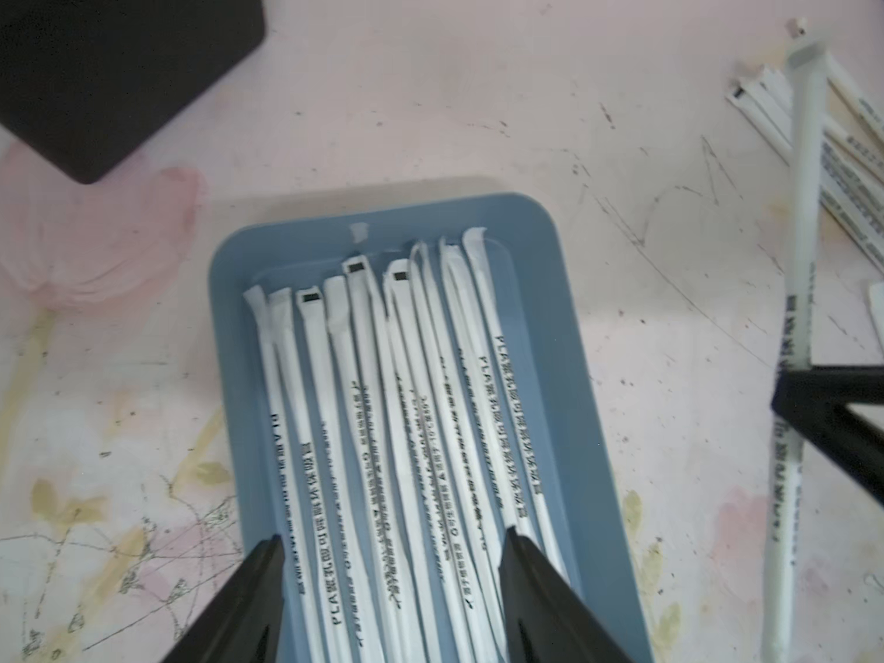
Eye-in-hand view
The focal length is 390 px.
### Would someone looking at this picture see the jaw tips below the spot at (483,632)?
no

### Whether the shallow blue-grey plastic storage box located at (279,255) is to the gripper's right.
no

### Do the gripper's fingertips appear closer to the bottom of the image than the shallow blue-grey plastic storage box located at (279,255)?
yes

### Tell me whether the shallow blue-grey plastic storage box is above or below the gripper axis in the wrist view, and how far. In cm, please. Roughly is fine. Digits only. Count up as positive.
3

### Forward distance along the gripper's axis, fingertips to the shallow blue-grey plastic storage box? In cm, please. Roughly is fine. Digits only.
16

